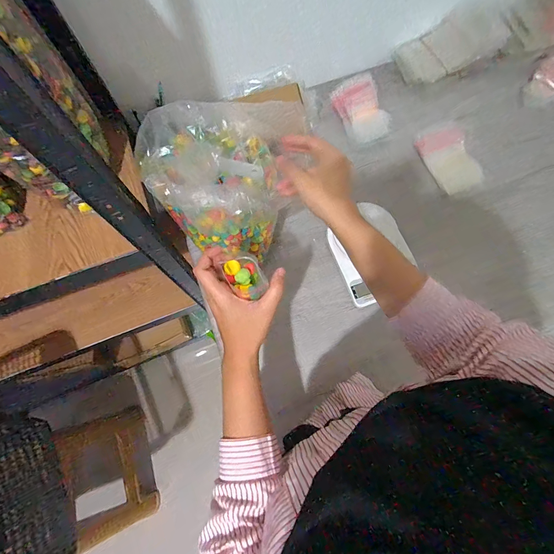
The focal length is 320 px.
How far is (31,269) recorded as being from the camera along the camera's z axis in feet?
1.766

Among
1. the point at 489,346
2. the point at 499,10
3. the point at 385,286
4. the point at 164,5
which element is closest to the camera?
the point at 489,346

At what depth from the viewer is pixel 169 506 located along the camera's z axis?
1185mm

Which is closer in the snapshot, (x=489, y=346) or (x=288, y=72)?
(x=489, y=346)

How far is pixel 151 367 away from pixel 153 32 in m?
1.184

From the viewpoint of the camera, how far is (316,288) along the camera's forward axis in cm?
58.6

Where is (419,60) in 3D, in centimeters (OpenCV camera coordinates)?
(33.6, -50.8, 75.2)

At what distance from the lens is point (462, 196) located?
648mm

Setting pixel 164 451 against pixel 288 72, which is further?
pixel 164 451

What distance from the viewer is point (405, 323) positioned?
1.139 feet

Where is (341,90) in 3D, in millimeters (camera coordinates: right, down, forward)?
(135, -393, 672)

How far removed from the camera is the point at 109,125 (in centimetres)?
54.9

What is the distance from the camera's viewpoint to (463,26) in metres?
0.667

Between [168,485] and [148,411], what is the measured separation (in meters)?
0.284

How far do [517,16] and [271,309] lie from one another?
851 mm

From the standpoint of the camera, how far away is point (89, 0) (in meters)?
0.486

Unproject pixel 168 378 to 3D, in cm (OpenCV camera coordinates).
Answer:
(-46.8, 43.9, 138.4)

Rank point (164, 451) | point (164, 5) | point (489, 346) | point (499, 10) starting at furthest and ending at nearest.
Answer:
point (164, 451) > point (499, 10) > point (164, 5) > point (489, 346)

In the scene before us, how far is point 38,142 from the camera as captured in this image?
44.4 cm

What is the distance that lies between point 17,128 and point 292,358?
0.511 meters

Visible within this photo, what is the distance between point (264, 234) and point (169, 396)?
1.122 metres

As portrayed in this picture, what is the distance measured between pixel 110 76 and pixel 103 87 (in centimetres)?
5.4

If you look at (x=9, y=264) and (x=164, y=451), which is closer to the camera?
(x=9, y=264)
